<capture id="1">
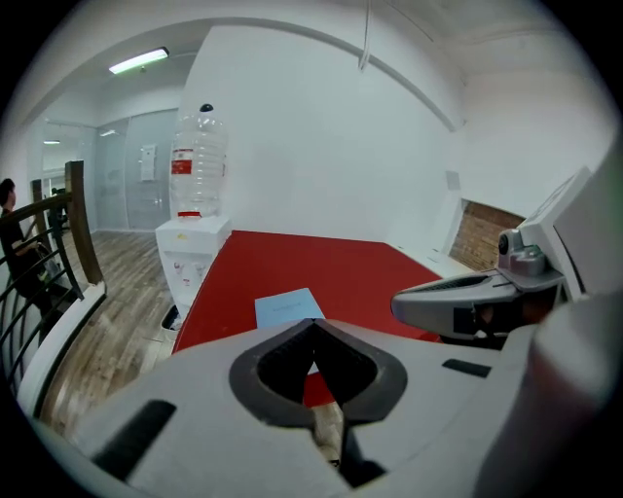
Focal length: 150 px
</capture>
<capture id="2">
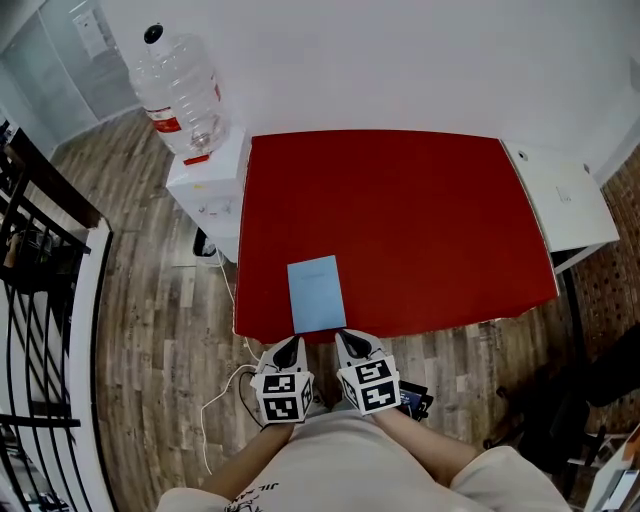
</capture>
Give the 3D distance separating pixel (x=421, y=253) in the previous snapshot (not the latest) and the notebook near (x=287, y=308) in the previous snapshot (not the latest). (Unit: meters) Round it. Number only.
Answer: 1.31
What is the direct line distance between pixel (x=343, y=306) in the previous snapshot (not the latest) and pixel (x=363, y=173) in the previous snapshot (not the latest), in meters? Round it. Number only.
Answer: 0.88
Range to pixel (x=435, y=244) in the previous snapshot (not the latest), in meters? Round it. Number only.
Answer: 1.41
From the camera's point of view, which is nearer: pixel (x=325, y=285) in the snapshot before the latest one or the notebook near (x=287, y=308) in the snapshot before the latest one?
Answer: notebook near (x=287, y=308) in the snapshot before the latest one
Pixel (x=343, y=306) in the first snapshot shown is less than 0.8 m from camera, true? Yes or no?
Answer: yes
